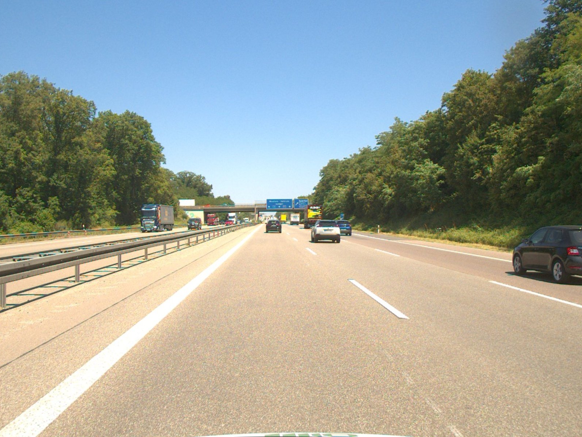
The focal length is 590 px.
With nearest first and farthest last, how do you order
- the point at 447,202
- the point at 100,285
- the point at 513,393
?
the point at 513,393 → the point at 100,285 → the point at 447,202

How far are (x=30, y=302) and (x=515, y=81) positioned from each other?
48357 millimetres

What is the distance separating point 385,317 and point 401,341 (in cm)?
198

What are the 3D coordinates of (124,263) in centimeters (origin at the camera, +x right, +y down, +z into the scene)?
(-555, 143, 1956)

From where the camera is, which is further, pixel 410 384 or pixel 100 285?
pixel 100 285

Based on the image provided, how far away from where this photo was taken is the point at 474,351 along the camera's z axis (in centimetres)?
712

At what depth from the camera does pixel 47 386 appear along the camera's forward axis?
5.32m

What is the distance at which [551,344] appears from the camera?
749 centimetres

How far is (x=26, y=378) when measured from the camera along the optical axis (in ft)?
18.2

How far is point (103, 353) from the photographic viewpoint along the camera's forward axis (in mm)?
6651

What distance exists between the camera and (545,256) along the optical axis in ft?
53.5

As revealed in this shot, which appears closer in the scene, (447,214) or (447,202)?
(447,214)

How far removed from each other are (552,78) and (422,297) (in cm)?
3239

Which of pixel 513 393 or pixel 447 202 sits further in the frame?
pixel 447 202

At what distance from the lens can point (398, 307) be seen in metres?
10.6

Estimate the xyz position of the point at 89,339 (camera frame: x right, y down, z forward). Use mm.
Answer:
(-2586, 1474, 7496)

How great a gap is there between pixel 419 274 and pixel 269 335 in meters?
10.2

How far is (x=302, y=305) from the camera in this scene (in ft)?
35.0

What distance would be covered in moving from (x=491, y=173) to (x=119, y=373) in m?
45.4

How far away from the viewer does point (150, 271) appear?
55.4 ft

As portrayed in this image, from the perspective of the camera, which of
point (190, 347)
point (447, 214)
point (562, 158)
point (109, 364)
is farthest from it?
point (447, 214)

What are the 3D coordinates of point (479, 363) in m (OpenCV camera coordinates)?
(2.04, 1.49, 6.39)

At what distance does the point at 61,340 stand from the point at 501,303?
7982mm
